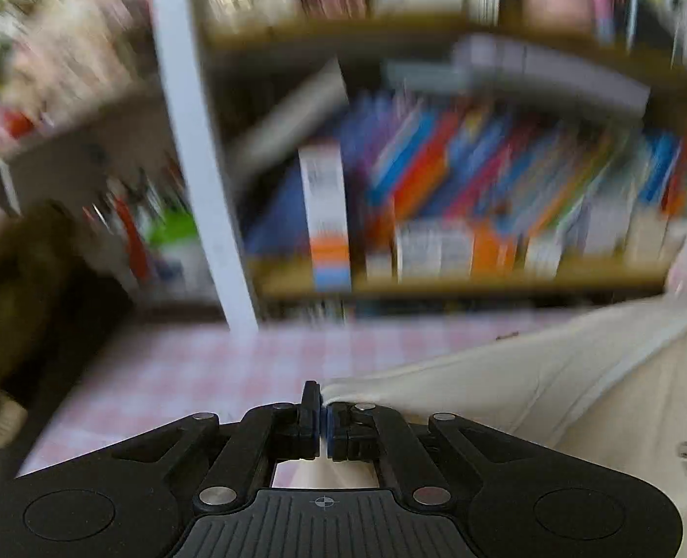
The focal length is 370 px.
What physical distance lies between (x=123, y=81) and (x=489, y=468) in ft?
1.396

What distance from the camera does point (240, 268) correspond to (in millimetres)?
374

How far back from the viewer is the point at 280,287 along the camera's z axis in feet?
1.425

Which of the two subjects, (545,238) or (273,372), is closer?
(273,372)

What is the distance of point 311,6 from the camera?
0.278 meters

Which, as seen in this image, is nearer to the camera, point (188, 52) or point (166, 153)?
point (188, 52)

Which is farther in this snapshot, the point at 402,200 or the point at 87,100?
the point at 402,200

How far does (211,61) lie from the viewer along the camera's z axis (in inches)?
11.32

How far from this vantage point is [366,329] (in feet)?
1.381

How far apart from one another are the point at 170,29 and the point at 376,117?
0.787 ft

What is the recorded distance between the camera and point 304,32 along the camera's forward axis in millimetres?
278

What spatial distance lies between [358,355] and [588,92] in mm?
389

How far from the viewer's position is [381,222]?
0.437 meters

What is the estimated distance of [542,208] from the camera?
0.412 meters

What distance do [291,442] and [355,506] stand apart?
1.59 inches

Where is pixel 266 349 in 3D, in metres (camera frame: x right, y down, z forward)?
(-0.088, 0.080, 0.401)

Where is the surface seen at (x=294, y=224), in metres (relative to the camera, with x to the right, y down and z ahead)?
(-0.058, -0.067, 0.434)

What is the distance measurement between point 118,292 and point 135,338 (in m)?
0.069

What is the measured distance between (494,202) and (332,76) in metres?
0.239

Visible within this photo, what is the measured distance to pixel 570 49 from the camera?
0.261m

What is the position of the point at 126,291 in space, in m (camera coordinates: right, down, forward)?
(-0.315, 0.015, 0.464)

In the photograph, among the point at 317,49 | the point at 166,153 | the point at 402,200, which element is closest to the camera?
the point at 317,49

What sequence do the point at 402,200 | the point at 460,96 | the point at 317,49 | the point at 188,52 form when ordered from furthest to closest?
1. the point at 402,200
2. the point at 460,96
3. the point at 317,49
4. the point at 188,52
